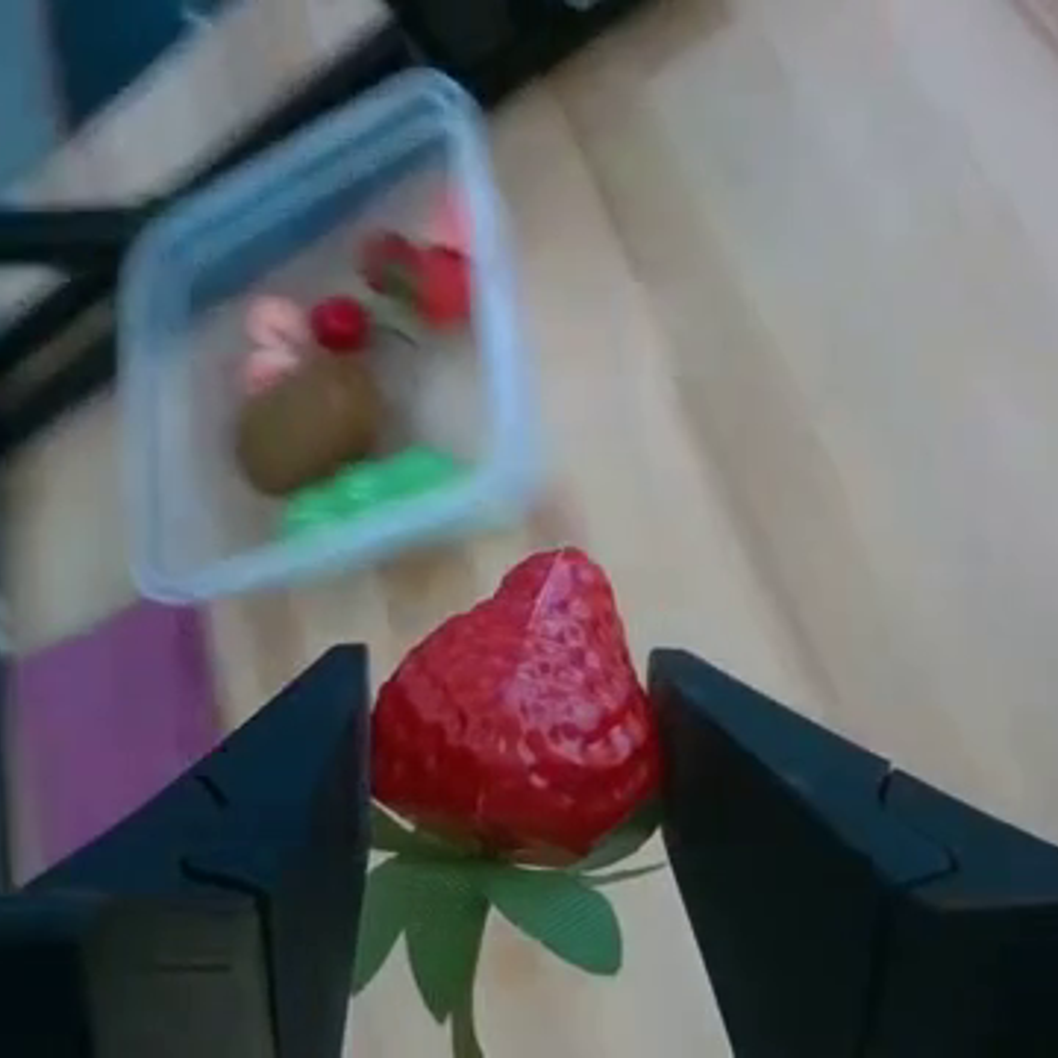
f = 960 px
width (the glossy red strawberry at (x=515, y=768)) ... 2.8 cm
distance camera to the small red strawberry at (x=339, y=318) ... 40.7 cm
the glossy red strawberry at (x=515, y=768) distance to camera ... 8.9 cm
